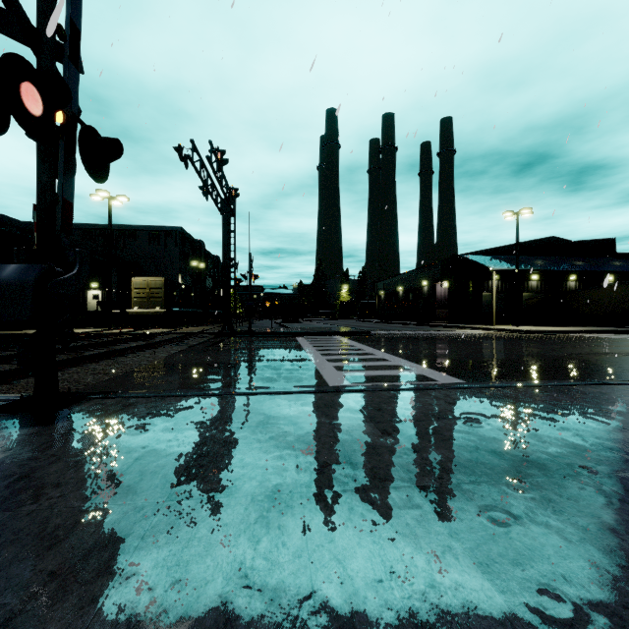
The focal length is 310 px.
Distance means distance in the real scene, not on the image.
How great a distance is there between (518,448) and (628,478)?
653 mm

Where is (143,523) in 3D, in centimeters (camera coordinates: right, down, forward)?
(-92, 112, 169)

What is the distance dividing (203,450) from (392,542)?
167 cm

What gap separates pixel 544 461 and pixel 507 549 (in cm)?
123

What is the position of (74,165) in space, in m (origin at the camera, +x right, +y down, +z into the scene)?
(-3.37, -2.09, 4.41)

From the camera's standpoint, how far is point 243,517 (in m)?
1.74

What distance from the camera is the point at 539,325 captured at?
34688mm

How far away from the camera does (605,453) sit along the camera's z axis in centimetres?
254

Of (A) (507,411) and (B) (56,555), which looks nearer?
(B) (56,555)

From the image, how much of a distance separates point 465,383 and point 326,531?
13.4 feet

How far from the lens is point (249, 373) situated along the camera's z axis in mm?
7355

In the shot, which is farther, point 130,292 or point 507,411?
point 130,292

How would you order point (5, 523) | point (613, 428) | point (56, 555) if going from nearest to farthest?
point (56, 555)
point (5, 523)
point (613, 428)

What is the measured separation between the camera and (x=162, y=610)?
1.19m

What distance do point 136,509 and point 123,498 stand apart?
0.57 ft

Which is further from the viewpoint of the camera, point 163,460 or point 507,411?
point 507,411

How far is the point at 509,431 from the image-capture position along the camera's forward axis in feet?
9.87

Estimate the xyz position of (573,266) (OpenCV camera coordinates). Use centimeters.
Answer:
(2671, -492, 3244)

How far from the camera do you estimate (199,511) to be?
1.79 meters

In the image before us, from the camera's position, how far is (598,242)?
38500 mm

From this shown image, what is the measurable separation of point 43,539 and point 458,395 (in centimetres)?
436

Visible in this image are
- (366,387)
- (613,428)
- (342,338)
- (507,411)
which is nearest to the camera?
(613,428)

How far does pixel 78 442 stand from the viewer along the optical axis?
276 centimetres
